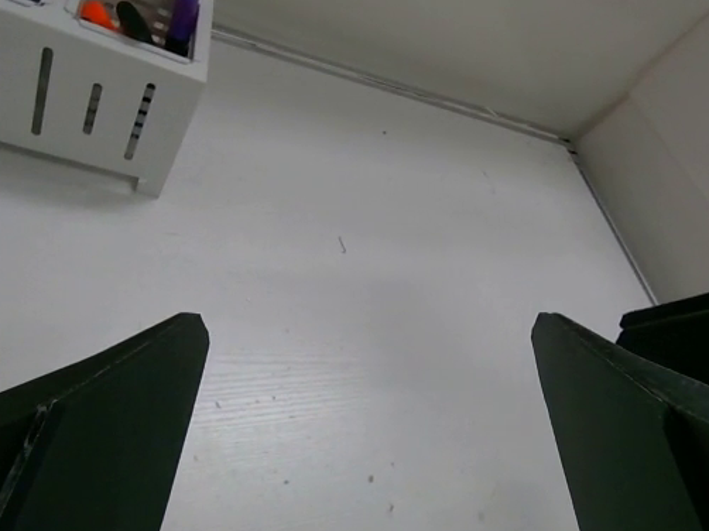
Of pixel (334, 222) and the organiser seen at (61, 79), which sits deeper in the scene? I think pixel (334, 222).
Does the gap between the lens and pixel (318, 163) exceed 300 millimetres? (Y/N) Y
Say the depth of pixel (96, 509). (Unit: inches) The camera is 3.9 inches from pixel (96, 509).
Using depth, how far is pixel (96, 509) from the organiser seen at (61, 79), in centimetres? Somewhere around 35.1 centimetres.
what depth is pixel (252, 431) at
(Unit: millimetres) Pixel (252, 431) sits about 403 millimetres away.
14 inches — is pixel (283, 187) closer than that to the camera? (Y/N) N
